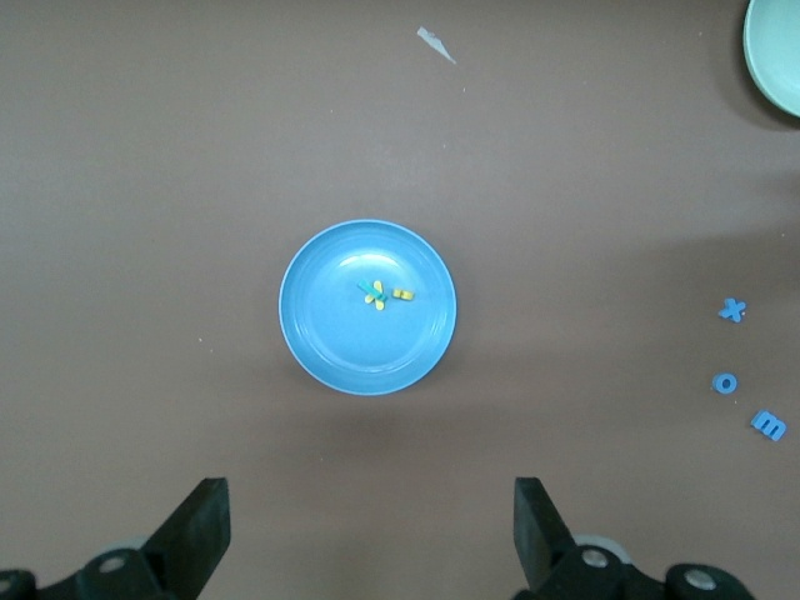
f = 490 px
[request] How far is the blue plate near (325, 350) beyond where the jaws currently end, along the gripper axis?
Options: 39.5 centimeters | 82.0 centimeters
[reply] 39.5 centimeters
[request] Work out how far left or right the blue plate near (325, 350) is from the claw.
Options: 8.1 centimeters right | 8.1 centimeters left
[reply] 8.1 centimeters left
